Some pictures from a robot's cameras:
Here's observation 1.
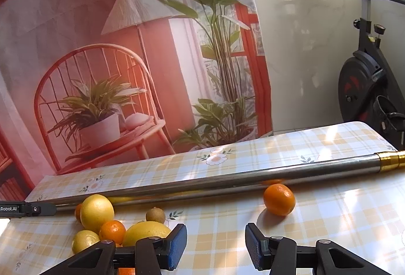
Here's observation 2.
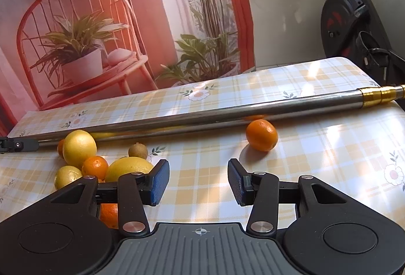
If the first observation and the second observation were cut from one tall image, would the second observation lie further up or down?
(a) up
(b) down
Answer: b
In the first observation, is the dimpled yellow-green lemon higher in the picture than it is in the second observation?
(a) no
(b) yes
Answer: a
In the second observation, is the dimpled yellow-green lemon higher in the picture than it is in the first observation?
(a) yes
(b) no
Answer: a
